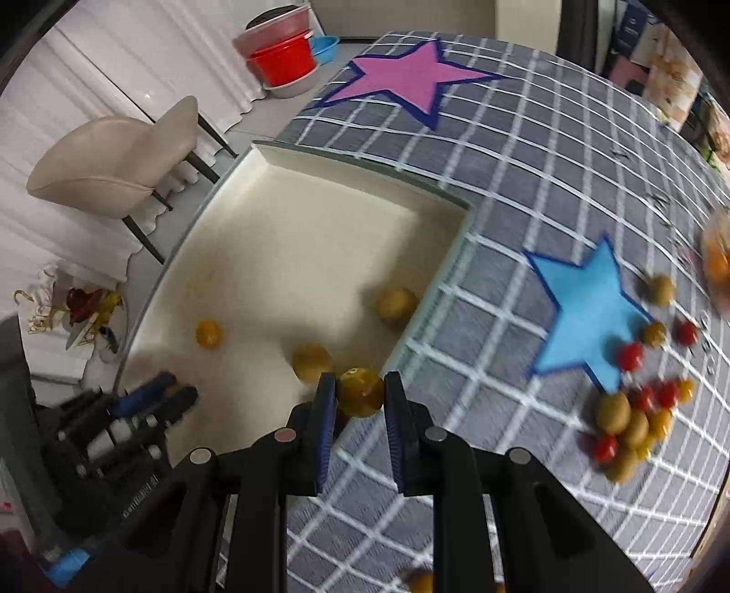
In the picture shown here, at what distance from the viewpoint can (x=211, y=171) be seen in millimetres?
728

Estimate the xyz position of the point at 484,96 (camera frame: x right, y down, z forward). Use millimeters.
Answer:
(136, -232, 213)

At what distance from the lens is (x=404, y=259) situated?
0.187 metres

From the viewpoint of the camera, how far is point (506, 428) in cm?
14.6

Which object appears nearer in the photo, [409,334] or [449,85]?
[409,334]

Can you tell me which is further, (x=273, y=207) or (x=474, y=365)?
(x=273, y=207)

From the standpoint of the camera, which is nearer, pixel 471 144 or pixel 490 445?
pixel 490 445

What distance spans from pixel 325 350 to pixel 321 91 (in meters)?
0.313

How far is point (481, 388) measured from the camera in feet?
0.512

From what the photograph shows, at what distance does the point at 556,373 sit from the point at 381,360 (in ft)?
0.385

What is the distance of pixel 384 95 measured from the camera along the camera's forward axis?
0.240 m

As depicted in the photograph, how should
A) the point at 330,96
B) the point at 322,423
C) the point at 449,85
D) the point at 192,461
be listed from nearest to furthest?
the point at 192,461 < the point at 322,423 < the point at 449,85 < the point at 330,96

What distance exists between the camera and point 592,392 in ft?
0.438

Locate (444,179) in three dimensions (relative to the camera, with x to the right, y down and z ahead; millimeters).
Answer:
(68, -103, 196)

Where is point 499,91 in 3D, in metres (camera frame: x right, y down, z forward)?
(0.158, -0.246, 0.210)

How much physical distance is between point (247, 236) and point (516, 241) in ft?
0.709

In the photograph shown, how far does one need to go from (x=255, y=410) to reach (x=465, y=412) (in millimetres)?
144

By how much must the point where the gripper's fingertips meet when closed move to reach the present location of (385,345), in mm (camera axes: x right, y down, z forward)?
(16, -15, 47)

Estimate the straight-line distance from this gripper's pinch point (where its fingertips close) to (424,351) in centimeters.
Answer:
5.9

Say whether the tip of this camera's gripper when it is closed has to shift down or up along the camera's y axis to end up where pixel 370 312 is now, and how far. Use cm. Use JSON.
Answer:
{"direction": "up", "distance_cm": 3.6}

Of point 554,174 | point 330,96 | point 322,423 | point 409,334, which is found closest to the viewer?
point 322,423

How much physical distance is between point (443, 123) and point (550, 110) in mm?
136

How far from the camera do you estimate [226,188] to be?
0.731ft

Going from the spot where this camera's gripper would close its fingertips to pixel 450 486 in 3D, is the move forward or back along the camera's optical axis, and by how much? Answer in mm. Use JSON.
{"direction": "back", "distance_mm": 72}

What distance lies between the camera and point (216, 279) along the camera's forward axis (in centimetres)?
22.3

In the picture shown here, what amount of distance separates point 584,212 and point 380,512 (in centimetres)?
27.1

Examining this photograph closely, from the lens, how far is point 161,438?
0.409 ft
